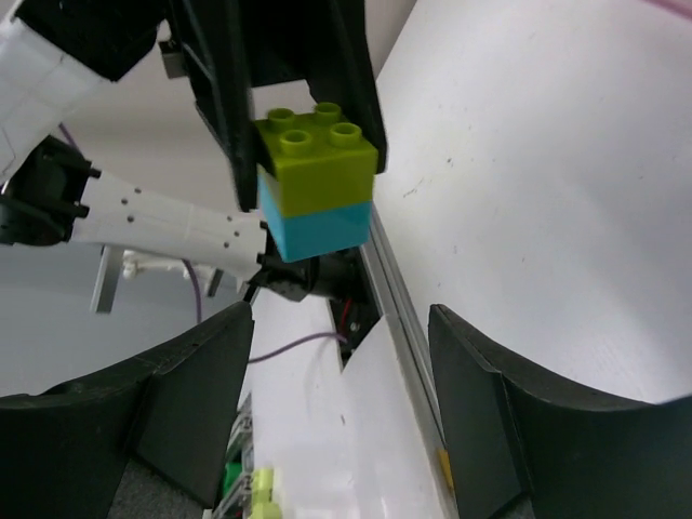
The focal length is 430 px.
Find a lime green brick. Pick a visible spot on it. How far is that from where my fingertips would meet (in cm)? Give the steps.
Where the fingertips would meet: at (338, 311), depth ≈ 14.9 cm
Lime green brick: at (322, 157), depth ≈ 12.5 cm
Forward = object depth - fingertip depth = 12.5 - 14.9 = -2.4 cm
Right of the fingertips ≈ -0.4 cm
Down from the fingertips ≈ -4.8 cm
Total distance = √(forward² + right² + down²) = √((-2.4)² + (-0.4)² + (-4.8)²) = 5.4 cm
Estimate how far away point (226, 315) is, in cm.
12.6
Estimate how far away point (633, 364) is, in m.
0.257
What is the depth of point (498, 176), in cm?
39.5
